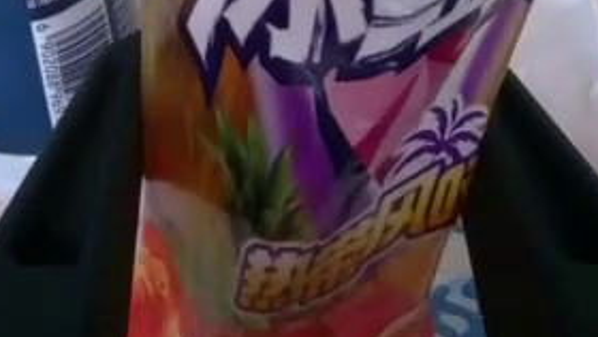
Say which is more distant from the camera: the bottle at (x=355, y=22) or the point at (x=325, y=207). Answer in a sentence.
The point at (x=325, y=207) is further away.
Say which is more distant from the camera: the point at (x=167, y=271) or the point at (x=218, y=122). Answer in a sentence.
The point at (x=167, y=271) is further away.
What distance is the point at (x=332, y=207) from the camera at (millimeters)? Tell me briefly.
About 90 mm.
